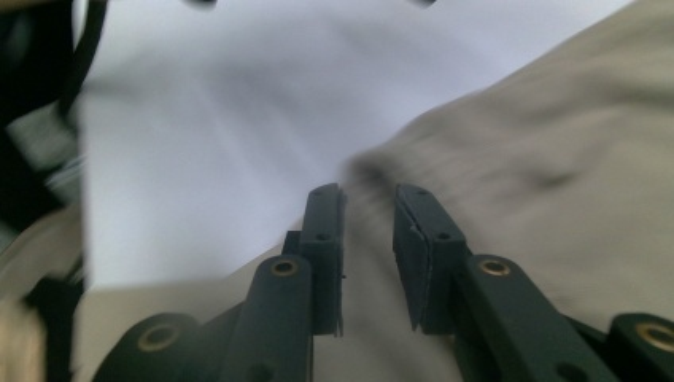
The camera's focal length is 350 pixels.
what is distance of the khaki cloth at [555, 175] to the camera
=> ~165 mm.
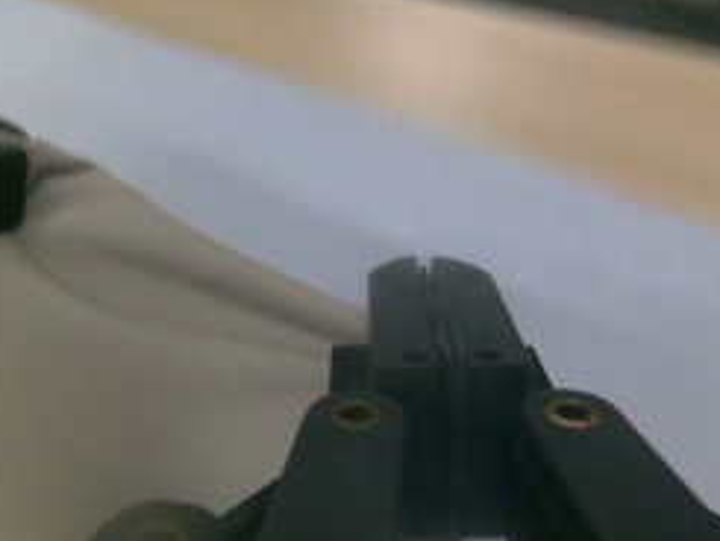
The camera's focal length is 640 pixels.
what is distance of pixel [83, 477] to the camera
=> ~139 mm.
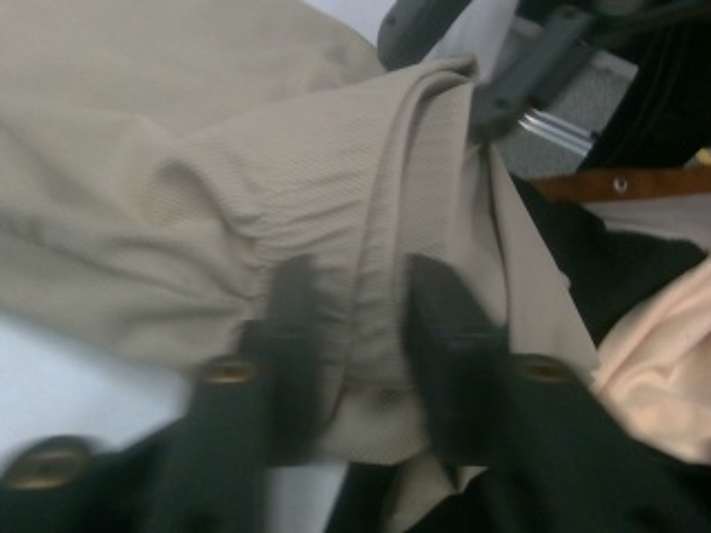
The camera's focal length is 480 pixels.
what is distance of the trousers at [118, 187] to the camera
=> ~110 mm.
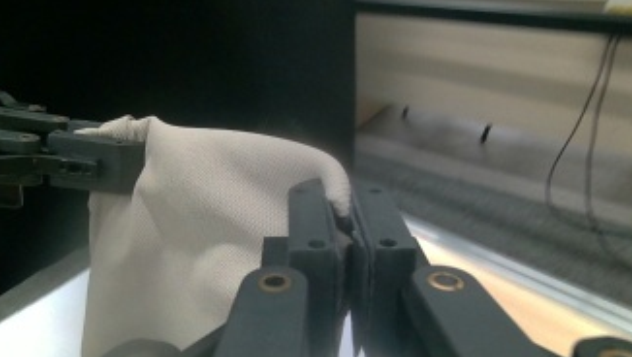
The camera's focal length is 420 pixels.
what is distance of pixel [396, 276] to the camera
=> ~78 mm.
